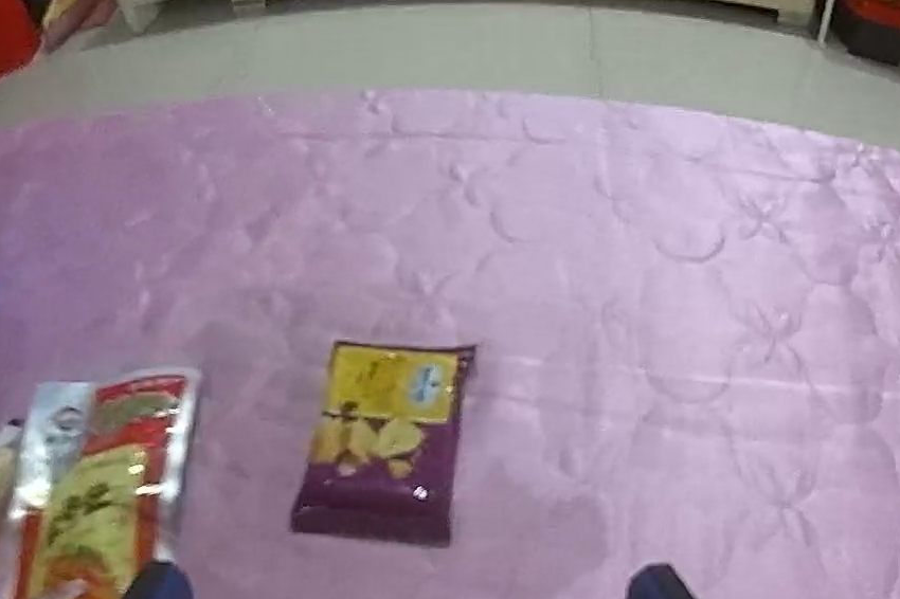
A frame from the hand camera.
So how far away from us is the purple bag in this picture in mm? Roughly 221 mm from the viewpoint.
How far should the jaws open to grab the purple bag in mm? Around 50 mm, I'd say.
